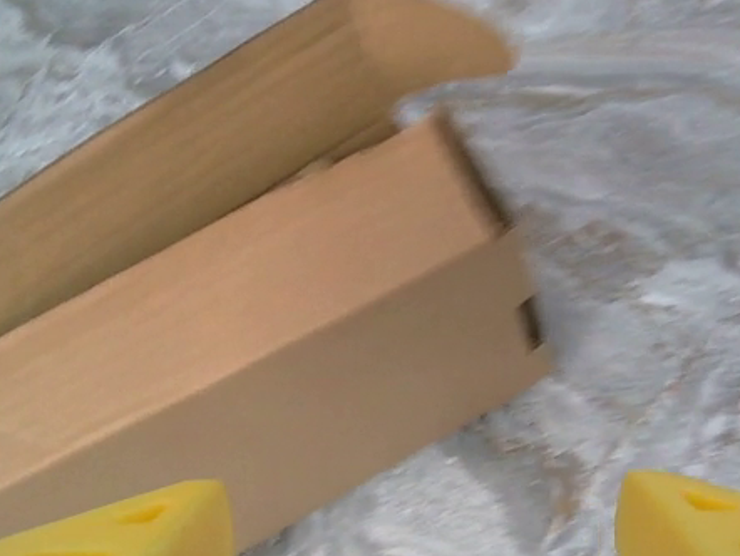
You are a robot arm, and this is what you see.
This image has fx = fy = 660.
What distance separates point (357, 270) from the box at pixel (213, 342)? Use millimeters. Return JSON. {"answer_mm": 52}
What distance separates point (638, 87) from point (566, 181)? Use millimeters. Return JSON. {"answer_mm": 79}
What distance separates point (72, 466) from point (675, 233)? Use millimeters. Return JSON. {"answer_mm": 302}
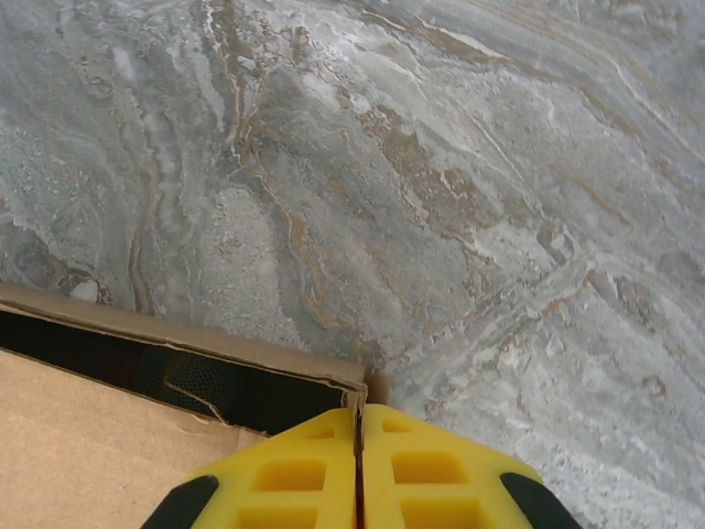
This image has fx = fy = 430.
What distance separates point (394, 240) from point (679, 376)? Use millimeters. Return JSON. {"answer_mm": 195}
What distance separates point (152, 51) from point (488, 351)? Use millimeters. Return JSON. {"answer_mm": 333}
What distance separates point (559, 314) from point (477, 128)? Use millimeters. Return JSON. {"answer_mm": 138}
